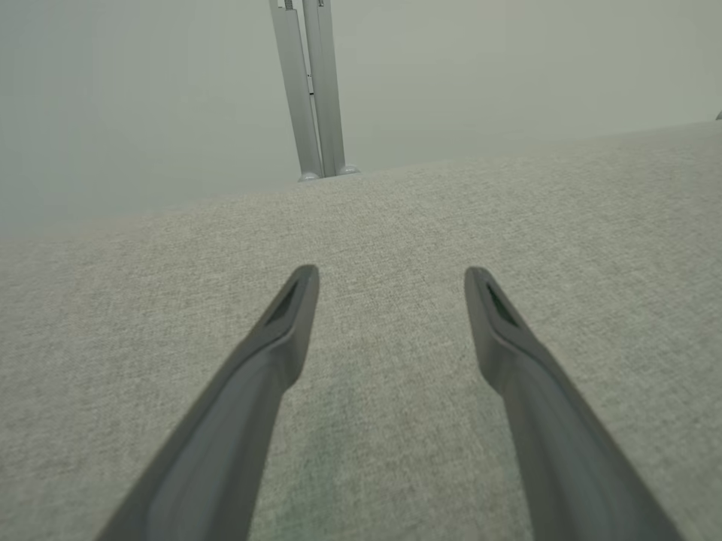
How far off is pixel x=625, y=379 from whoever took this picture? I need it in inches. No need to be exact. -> 5 inches.
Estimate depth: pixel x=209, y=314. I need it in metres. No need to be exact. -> 0.16 metres.
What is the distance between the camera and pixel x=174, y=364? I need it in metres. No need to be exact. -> 0.14 metres.
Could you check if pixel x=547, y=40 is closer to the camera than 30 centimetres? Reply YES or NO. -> NO.
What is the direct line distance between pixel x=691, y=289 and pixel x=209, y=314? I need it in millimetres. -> 200 millimetres.
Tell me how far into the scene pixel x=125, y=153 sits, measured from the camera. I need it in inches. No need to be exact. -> 20 inches.
